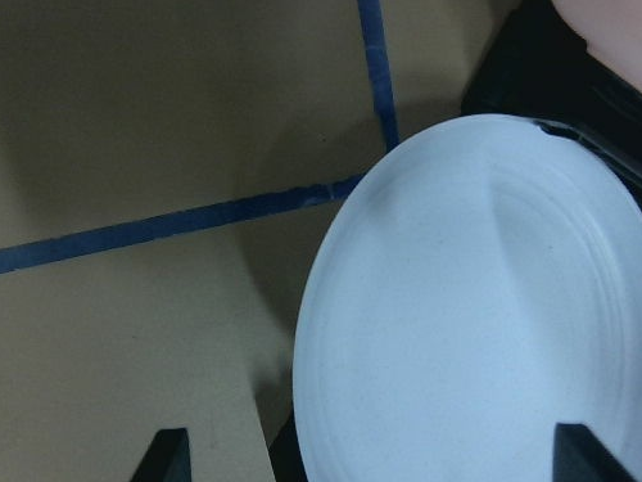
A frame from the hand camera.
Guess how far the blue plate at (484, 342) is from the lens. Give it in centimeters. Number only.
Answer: 27
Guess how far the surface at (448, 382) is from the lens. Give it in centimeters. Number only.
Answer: 27
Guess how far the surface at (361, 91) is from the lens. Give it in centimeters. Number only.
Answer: 26
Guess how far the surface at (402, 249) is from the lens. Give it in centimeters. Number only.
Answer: 25
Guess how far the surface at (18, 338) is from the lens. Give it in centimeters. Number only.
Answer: 25
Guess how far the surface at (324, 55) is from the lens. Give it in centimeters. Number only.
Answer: 25
